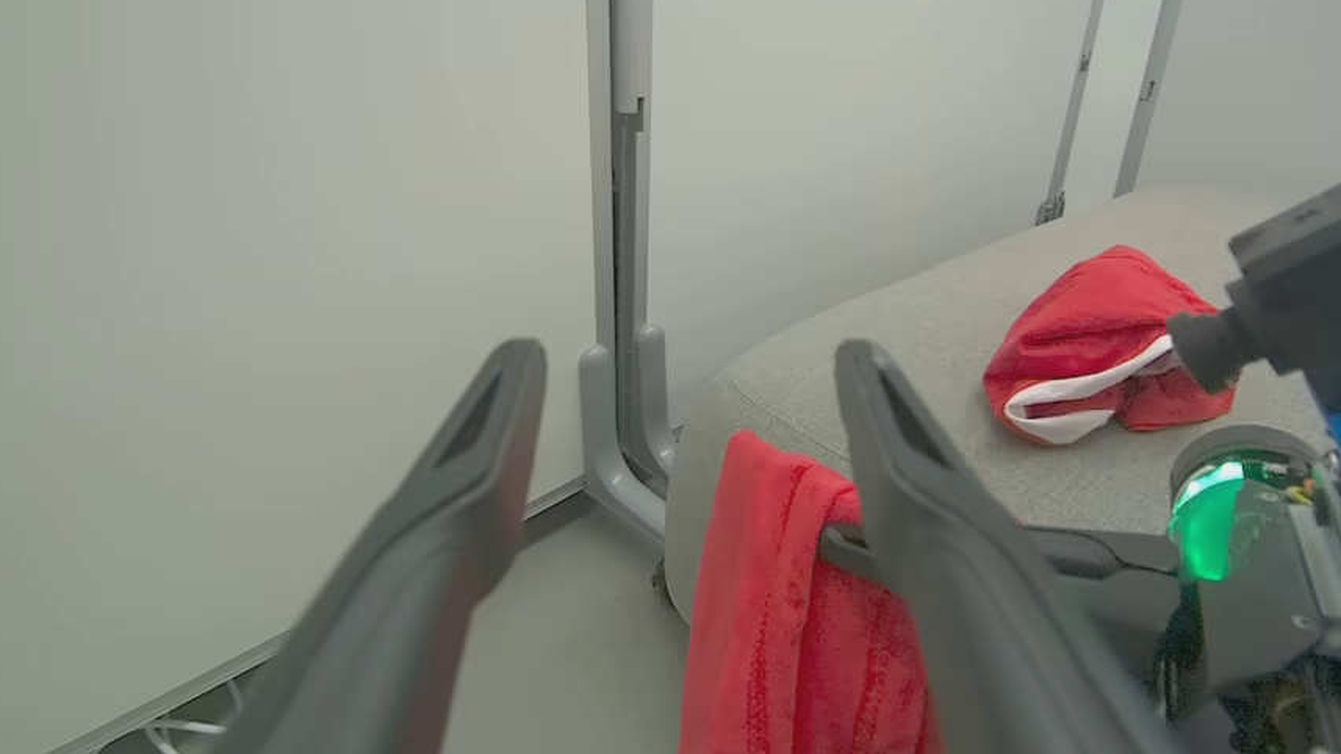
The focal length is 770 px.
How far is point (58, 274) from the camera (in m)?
0.475
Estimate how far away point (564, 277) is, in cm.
77.3
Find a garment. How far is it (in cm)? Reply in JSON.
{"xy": [1086, 366], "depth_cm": 46.0}
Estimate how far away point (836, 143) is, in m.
1.012
